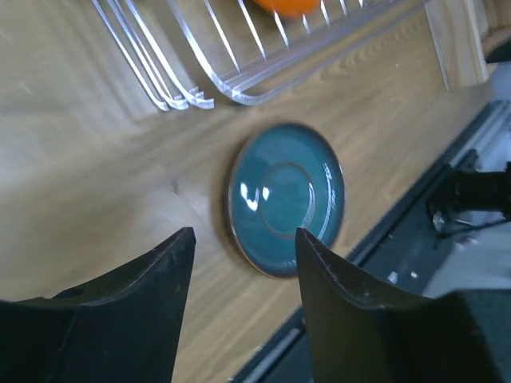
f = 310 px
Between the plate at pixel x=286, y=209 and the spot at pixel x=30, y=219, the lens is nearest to the spot at pixel x=30, y=219.
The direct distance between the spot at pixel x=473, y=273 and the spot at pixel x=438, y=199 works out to 21.5 cm.
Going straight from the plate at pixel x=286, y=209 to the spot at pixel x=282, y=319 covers 10.3 cm.
